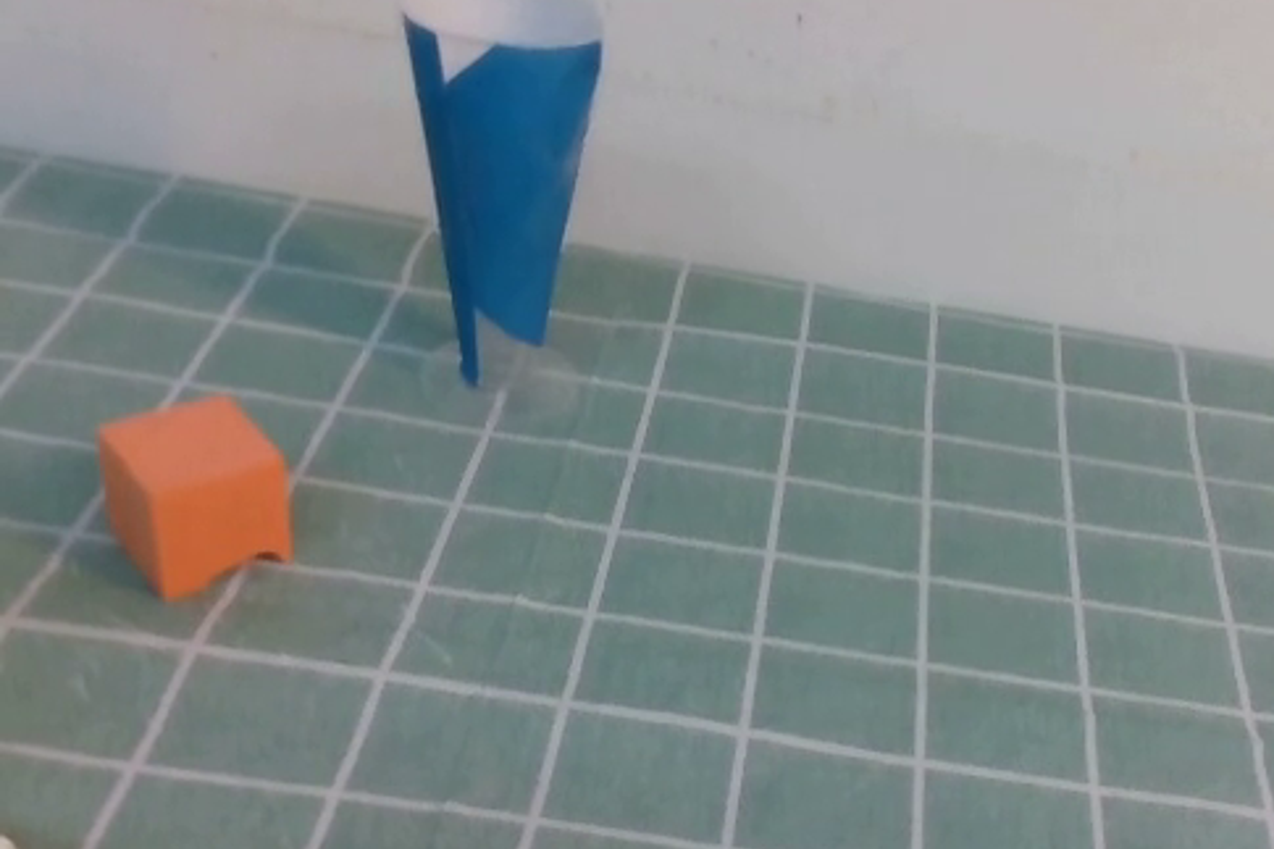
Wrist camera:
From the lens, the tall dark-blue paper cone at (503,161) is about 19.0 inches away.
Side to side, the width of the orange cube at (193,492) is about 1.9 inches.
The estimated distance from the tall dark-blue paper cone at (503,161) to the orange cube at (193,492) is 5.5 inches.
